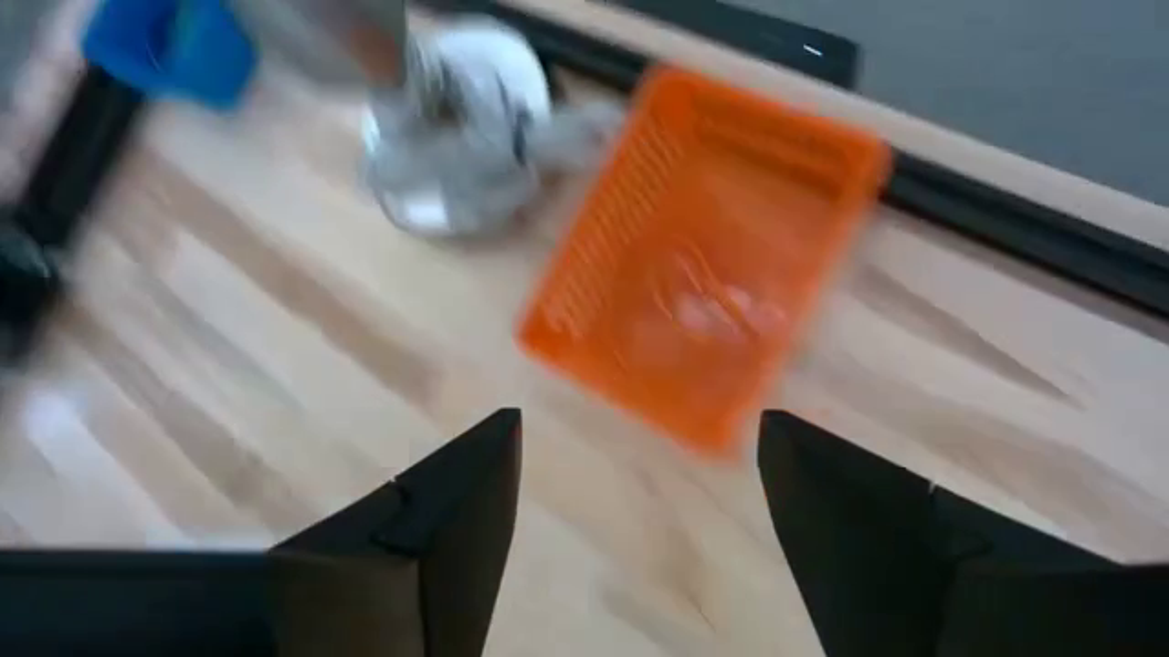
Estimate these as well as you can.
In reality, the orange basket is 11 cm wide.
